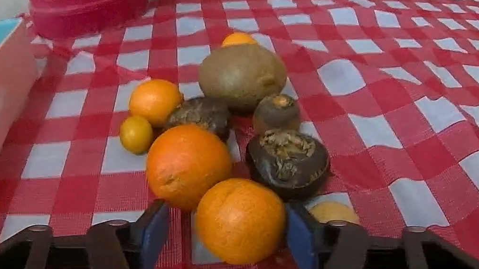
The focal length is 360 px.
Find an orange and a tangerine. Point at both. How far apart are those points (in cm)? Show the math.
Orange: at (240, 219), depth ≈ 14.1 cm
Tangerine: at (154, 99), depth ≈ 22.4 cm
Gap in the image plane ≈ 7.5 cm
Depth gap = 22.4 − 14.1 = 8.3 cm
Distance = √(gap in the image plane² + depth gap²) = √(7.5² + 8.3²) = 11.2 cm
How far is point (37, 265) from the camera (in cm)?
7.2
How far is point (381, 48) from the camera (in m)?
0.33
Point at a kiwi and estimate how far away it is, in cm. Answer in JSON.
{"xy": [240, 75], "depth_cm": 22.6}
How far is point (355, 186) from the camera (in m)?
0.19
